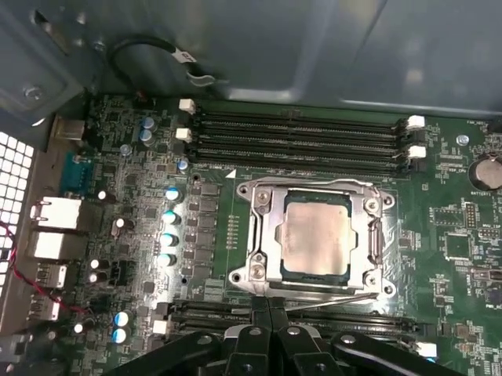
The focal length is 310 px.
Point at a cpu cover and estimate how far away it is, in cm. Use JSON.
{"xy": [267, 234], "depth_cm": 19.2}
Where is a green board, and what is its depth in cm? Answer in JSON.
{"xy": [462, 211], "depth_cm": 20.1}
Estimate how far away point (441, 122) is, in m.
0.214
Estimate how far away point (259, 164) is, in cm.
20.6
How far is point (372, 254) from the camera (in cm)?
19.0
